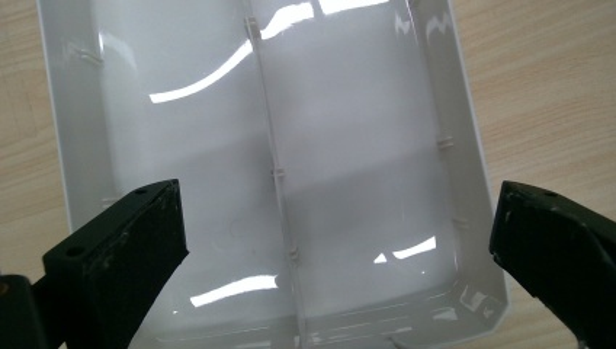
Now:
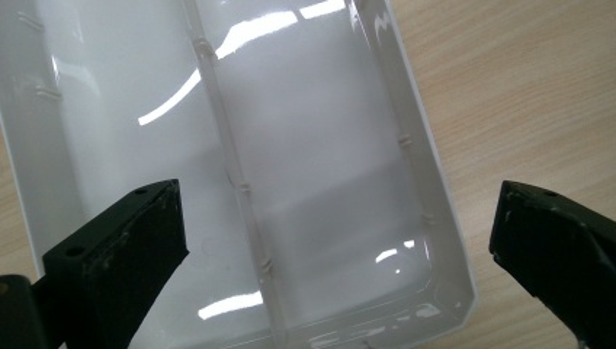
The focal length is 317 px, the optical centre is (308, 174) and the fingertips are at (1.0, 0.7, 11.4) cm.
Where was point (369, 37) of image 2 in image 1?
[419, 33]
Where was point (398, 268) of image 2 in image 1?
[424, 269]
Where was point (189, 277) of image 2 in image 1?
[212, 257]
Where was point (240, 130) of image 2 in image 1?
[279, 114]
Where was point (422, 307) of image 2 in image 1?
[448, 310]
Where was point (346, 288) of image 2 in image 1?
[369, 284]
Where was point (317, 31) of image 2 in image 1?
[365, 21]
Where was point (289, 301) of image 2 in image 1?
[312, 291]
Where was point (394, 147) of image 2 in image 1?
[432, 148]
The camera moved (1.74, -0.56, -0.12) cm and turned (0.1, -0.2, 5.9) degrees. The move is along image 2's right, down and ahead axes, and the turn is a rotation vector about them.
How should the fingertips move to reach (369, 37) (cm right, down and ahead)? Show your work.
Match in image 1: (419, 33)
Lens distortion: small
Corrected for the turn = (419, 33) rotated by (-0.1, 0.2, -5.9) degrees = (405, 23)
Shift in x = 405 - 369 = 36 px
Pixels from centre = 405 - 308 = 97 px
Depth = (focal length · move right - pixels from centre · move ahead) / shift = (317 · 1.74 - 97 · (-0.12)) / 36 = (551.58 - (-11.64)) / 36 = 563.22 / 36 = 15.6 cm
Right of the camera = (x - centre x) · depth / focal length = (369 - 308) · 15.6 / 317 = 3.0 cm
Down from the camera = (y - centre y) · depth / focal length = (37 - 174) · 15.6 / 317 = -6.7 cm
From the fingertips = (right, down, depth) - fingertips = (3.0, -6.7, 15.6) - (1.0, 0.7, 11.4) = (2.0, -7.4, 4.2) cm
Between the fingers? no
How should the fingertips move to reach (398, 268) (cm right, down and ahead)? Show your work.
Match in image 1: (424, 269)
Lens distortion: small
Corrected for the turn = (424, 269) rotated by (-0.1, 0.2, -5.9) degrees = (435, 257)
Shift in x = 435 - 398 = 37 px
Pixels from centre = 435 - 308 = 127 px
Depth = (focal length · move right - pixels from centre · move ahead) / shift = (317 · 1.74 - 127 · (-0.12)) / 37 = (551.58 - (-15.24)) / 37 = 566.82 / 37 = 15.3 cm
Right of the camera = (x - centre x) · depth / focal length = (398 - 308) · 15.3 / 317 = 4.3 cm
Down from the camera = (y - centre y) · depth / focal length = (268 - 174) · 15.3 / 317 = 4.5 cm
From the fingertips = (right, down, depth) - fingertips = (4.3, 4.5, 15.3) - (1.0, 0.7, 11.4) = (3.3, 3.8, 3.9) cm
Between the fingers? no
